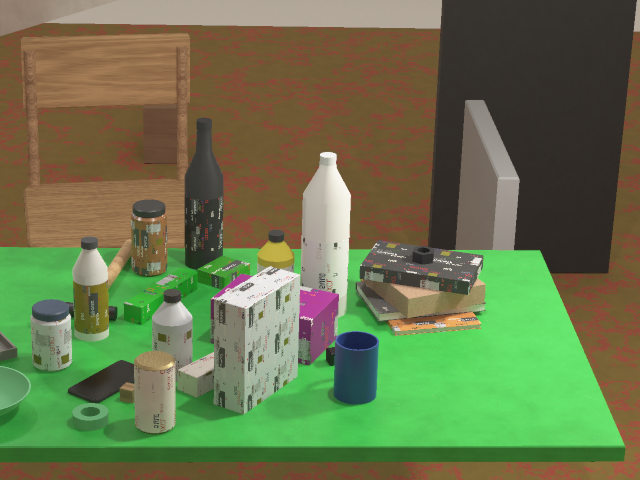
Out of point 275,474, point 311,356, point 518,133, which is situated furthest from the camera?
point 518,133

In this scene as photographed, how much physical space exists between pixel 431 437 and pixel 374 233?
256.1cm

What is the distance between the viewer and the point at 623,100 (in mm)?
4825

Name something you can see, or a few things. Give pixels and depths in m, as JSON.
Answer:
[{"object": "block", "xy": [127, 393], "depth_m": 2.811}]

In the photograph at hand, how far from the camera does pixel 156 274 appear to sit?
3.29 metres

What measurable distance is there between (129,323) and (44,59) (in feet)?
4.22

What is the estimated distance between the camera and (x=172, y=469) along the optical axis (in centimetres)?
392.4

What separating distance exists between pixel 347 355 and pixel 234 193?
279.7cm

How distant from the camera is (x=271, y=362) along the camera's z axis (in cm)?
282.9

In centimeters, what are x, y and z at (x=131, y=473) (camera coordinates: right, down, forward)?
(-43.8, 54.2, 390.2)

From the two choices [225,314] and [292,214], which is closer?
[225,314]

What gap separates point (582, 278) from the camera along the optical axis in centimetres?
500.3

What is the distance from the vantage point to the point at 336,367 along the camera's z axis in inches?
111.48

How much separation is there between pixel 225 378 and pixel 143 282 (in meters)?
0.53

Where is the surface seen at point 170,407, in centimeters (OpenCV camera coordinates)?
(-24.1, 27.0, 271.3)

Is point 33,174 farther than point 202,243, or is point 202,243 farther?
point 33,174

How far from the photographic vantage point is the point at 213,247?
3.31m

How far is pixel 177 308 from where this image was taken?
2856 millimetres
